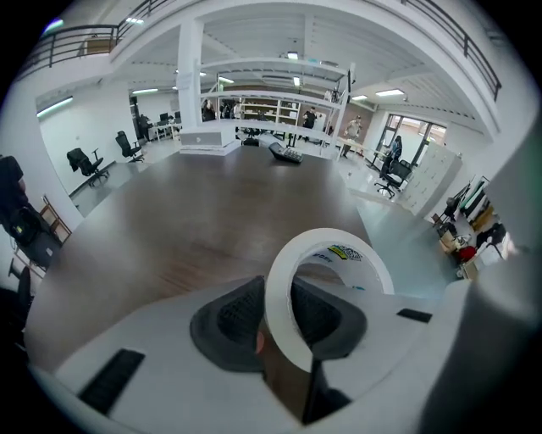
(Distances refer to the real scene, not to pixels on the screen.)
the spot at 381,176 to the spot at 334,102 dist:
3.1 m.
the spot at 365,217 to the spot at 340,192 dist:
1.8 m.
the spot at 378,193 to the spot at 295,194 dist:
3.7 m.
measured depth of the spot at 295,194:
0.3 m.
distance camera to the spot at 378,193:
2.8 m.
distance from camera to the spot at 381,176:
3.1 m.
